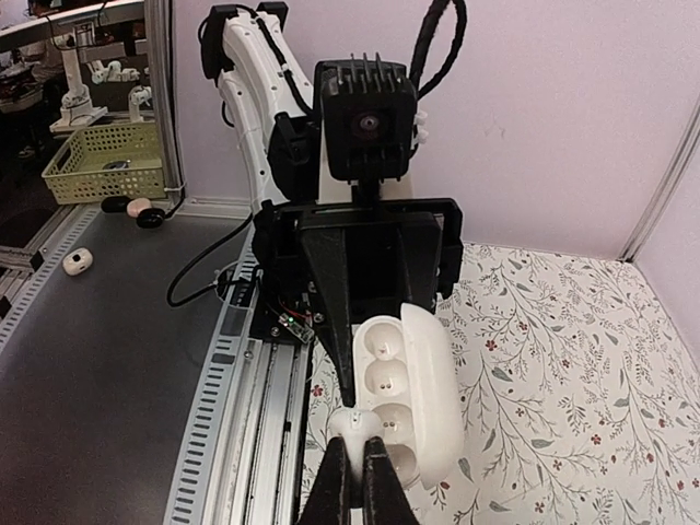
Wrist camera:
camera to the spot at (457, 210) longer than camera to the spot at (408, 376)? Reply YES or NO.
YES
camera to the spot at (533, 294) longer than camera to the spot at (38, 376)? Reply YES or NO.
YES
camera to the spot at (394, 143) longer than camera to the spot at (177, 150)? Reply YES or NO.
NO
